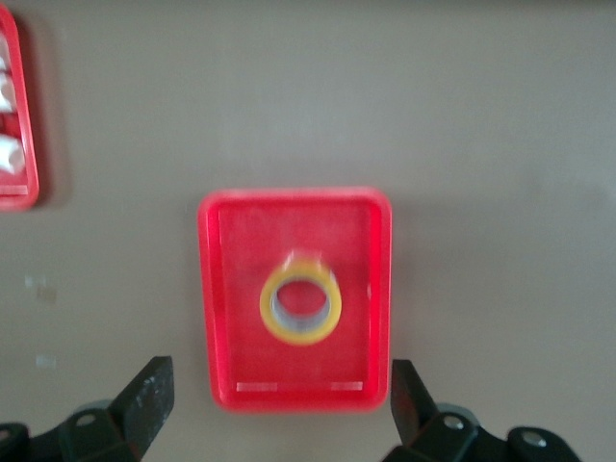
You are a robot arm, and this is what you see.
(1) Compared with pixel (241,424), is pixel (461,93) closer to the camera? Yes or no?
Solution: yes
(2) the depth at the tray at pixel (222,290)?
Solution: 22 in
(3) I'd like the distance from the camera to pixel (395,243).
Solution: 21 in
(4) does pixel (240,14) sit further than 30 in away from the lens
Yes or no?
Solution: no
